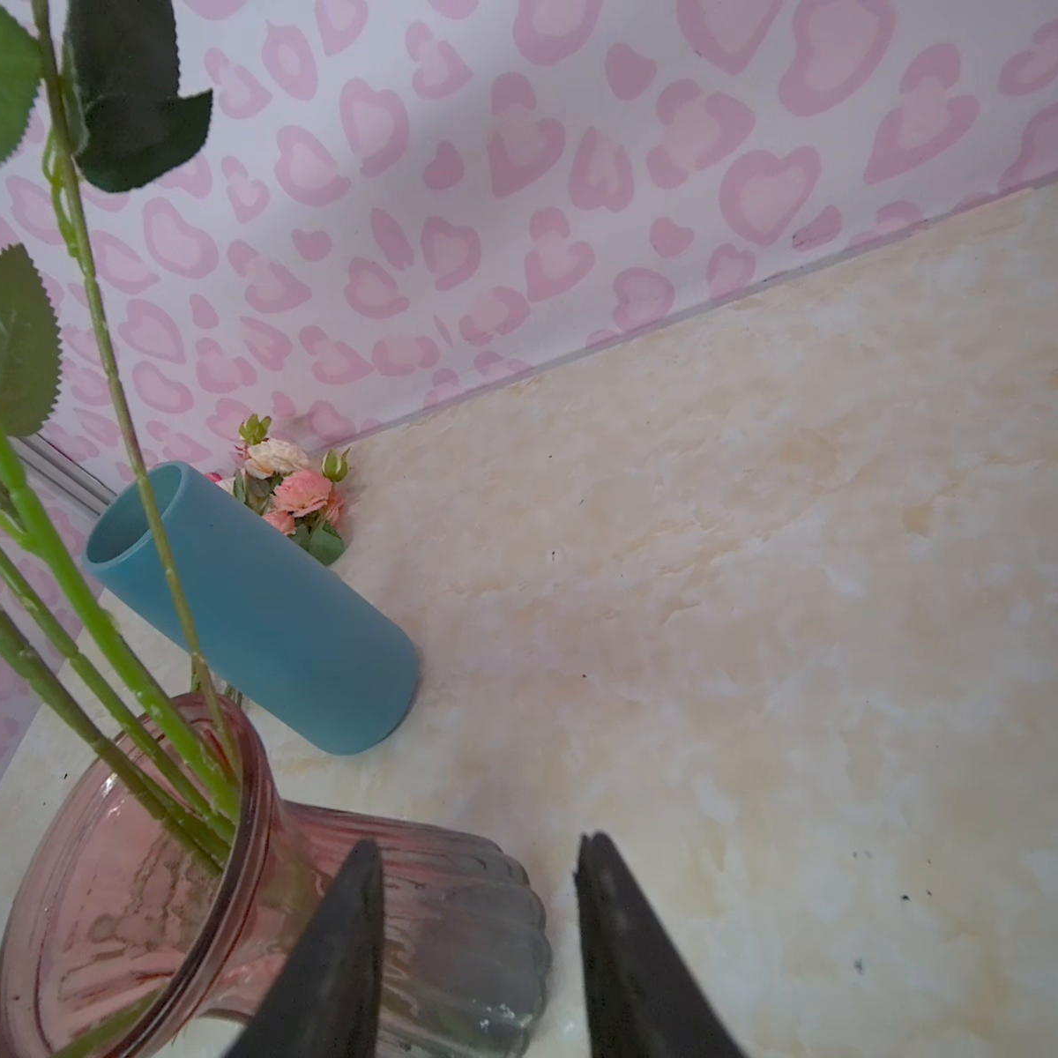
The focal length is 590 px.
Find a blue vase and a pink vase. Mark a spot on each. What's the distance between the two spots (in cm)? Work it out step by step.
Blue vase: pixel (296, 637), depth ≈ 35.0 cm
Pink vase: pixel (143, 942), depth ≈ 19.0 cm
Offset in the image plane ≈ 6.5 cm
Depth offset = 35.0 - 19.0 = 16.0 cm
Distance = √(offset in the image plane² + depth offset²) = √(6.5² + 16.0²) = 17.3 cm
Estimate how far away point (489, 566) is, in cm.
47.0
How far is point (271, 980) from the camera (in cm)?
17.0
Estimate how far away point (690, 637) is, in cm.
35.7
